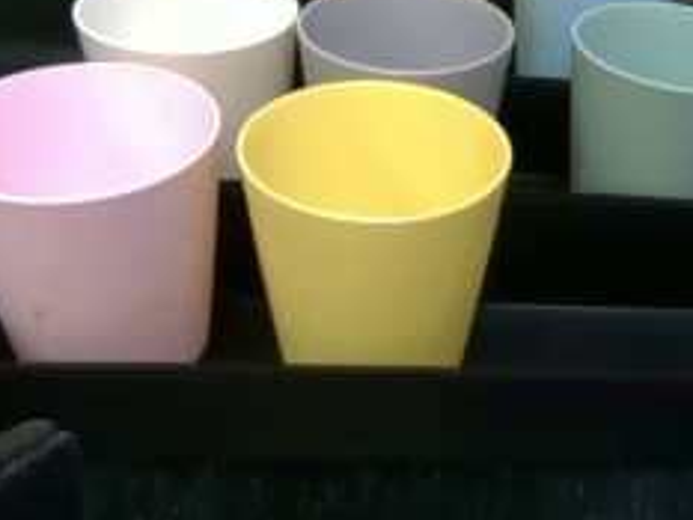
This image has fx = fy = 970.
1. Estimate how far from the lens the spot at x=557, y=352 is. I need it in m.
about 0.341m
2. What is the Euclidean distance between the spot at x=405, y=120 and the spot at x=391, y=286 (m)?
about 0.067m
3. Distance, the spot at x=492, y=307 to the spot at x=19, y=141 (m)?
about 0.172m
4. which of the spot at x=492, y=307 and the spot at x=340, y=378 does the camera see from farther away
the spot at x=492, y=307
